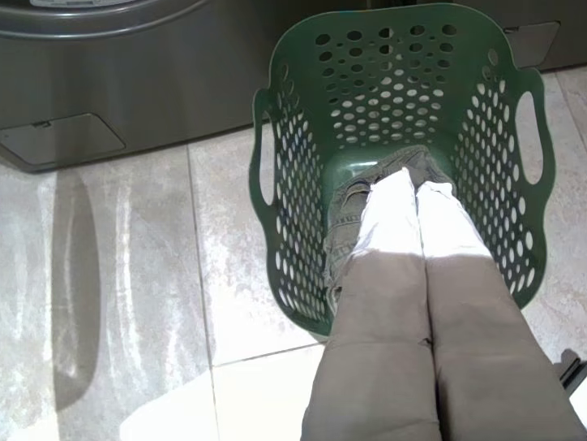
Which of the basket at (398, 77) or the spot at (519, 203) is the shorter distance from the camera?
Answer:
Going with the spot at (519, 203).
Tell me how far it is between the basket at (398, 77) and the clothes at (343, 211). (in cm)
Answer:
20.1 centimeters or so.
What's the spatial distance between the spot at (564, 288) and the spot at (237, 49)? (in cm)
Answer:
~59.0 centimeters
